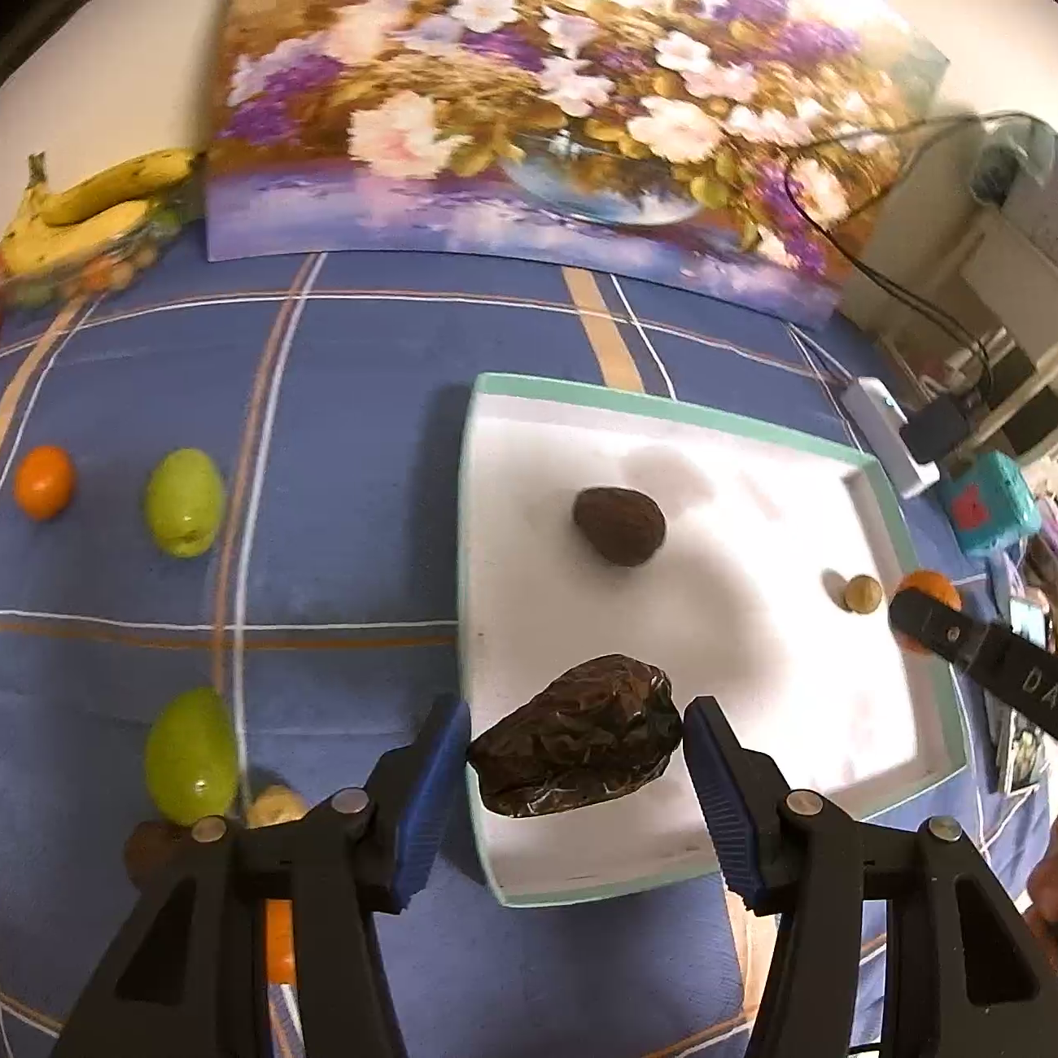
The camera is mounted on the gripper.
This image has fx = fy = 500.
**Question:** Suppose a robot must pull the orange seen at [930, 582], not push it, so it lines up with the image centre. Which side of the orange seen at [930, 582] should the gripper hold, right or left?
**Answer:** Left

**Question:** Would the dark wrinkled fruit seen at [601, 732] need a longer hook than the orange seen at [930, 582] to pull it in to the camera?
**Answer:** No

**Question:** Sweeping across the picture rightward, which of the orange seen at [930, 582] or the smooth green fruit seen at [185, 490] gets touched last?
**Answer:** The orange

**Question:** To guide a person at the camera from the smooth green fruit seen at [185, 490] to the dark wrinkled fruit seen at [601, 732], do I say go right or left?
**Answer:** Right

